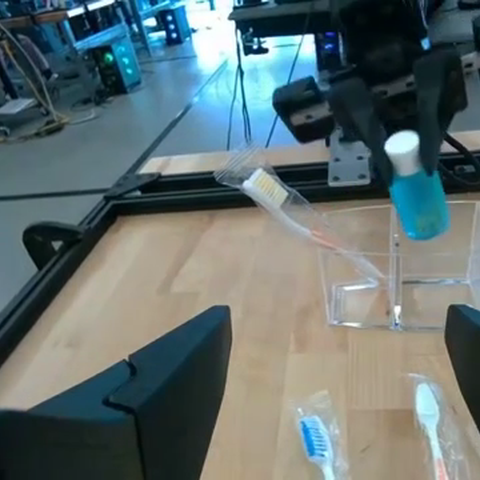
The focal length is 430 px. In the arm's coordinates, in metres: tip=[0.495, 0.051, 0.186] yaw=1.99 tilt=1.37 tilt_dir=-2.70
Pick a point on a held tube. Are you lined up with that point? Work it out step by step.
Held tube: at (416, 194)
Going straight down, the gripper lands: below the image
Offset right in the image ≈ 0.062 m
Offset up in the image ≈ 0.177 m
Image right, in the arm's axes = (cos(yaw), sin(yaw)) = (cos(1.99), sin(1.99)) = (-0.407, 0.913)
Image up, in the arm's axes = (-sin(yaw), cos(yaw)) = (-0.913, -0.407)
Move = offset right × image right + offset up × image up = 0.062 × (-0.407, 0.913) + 0.177 × (-0.913, -0.407) = (-0.187, -0.015) m
Goal = tip + move = (0.495, 0.051) + (-0.187, -0.015) = (0.308, 0.036) m
Length of the move = √((-0.187)² + (-0.015)²) = 0.188 m
Lined up (within 0.02 m)? 0.188 ≥ 0.02, so no
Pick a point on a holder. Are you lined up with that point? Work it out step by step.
Holder: at (454, 268)
Going straight down, the gripper lands: below the image
Offset right in the image ≈ 0.111 m
Offset up in the image ≈ 0.241 m
Image right, in the arm's axes = (cos(yaw), sin(yaw)) = (cos(1.99), sin(1.99)) = (-0.407, 0.913)
Image up, in the arm's axes = (-sin(yaw), cos(yaw)) = (-0.913, -0.407)
Move = offset right × image right + offset up × image up = 0.111 × (-0.407, 0.913) + 0.241 × (-0.913, -0.407) = (-0.265, 0.003) m
Goal = tip + move = (0.495, 0.051) + (-0.265, 0.003) = (0.230, 0.054) m
Length of the move = √((-0.265)² + 0.003²) = 0.265 m
Lined up (within 0.02 m)? 0.265 ≥ 0.02, so no
